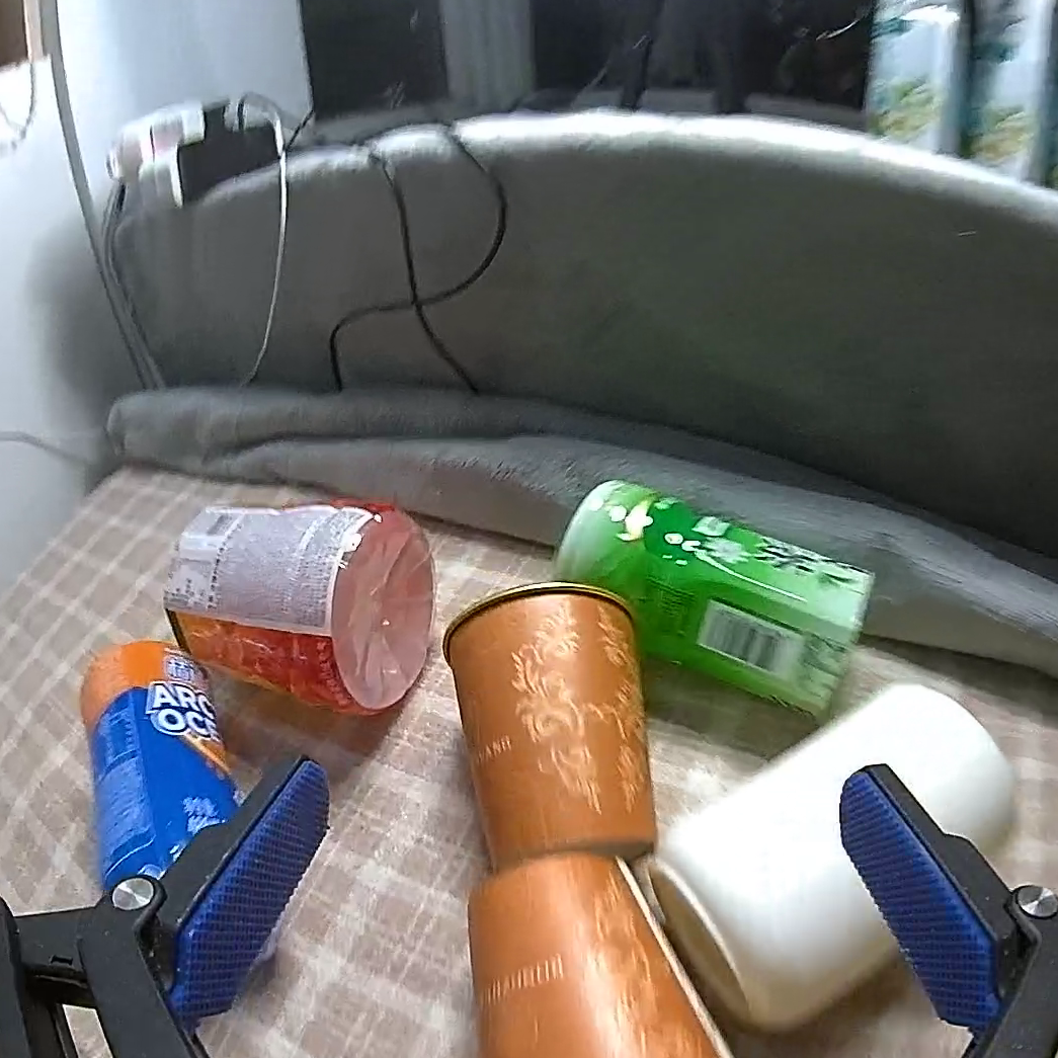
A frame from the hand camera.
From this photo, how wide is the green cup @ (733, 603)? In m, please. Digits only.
0.057
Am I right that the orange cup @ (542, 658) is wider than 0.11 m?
no
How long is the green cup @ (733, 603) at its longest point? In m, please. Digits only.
0.114
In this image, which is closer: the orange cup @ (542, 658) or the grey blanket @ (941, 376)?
orange cup
